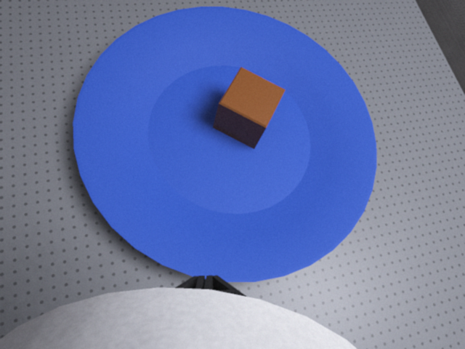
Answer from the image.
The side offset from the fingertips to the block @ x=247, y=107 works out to 0.9 inches to the right.
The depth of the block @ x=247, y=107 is 10.1 inches.
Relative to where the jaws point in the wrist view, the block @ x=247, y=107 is 2.0 inches up.
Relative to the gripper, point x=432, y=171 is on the right.
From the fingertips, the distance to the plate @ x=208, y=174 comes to 6.8 inches.
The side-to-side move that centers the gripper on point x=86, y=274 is 3.8 inches to the left.
